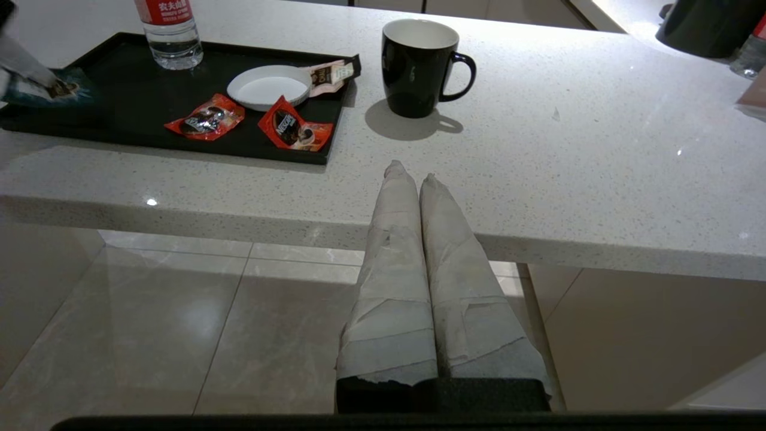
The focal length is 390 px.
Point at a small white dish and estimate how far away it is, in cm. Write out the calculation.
Position in the image: (264, 82)
Edge pixels: (229, 95), (310, 80)
Size in pixels = √((310 − 229)² + (95 − 80)²) = 82 px
True size ≈ 9.6 cm
Distance = focal length × true size ÷ size in pixels = 390 × 9.6 ÷ 82 = 45.7 cm
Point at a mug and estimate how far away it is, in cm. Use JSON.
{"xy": [429, 58], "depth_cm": 40.0}
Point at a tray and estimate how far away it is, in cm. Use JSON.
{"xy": [152, 94], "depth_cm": 43.1}
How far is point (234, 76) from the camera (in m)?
0.471
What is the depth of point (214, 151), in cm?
37.3
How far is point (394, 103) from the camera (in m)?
0.449
